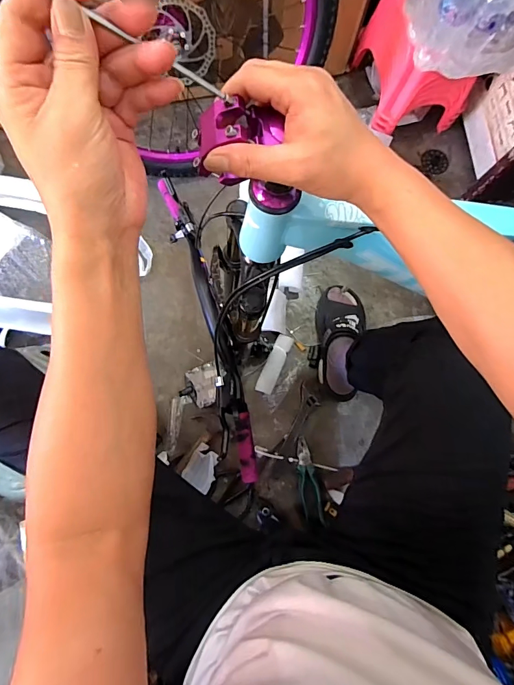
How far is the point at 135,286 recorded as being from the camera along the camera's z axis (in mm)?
288

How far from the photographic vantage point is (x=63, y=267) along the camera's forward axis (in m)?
0.250

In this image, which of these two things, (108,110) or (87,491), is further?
(87,491)

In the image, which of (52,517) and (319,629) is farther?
(319,629)

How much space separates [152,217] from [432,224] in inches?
34.31

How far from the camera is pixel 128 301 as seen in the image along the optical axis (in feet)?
0.929

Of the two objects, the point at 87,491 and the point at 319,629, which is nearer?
the point at 87,491

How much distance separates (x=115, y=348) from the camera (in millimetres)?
280

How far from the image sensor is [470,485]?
476mm

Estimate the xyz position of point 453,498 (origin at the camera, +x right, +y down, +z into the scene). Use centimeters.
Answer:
(23.1, 18.3, 47.5)

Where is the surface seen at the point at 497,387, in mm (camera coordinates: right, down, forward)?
(169, 31, 280)

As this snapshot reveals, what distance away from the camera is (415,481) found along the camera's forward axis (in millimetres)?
497

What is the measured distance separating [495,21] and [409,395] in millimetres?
720

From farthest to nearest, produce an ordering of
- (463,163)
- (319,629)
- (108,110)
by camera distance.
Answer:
1. (463,163)
2. (319,629)
3. (108,110)

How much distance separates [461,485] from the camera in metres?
0.475

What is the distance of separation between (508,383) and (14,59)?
0.359 m

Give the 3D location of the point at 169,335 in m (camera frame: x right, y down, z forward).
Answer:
(-0.218, -0.020, 0.965)

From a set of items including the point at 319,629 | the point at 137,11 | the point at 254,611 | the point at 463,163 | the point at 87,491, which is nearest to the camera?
the point at 137,11

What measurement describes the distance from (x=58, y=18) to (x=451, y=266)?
27.9cm

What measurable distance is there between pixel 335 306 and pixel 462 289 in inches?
26.60

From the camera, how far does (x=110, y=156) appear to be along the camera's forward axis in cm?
22.5

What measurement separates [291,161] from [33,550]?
325 mm

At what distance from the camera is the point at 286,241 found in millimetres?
433
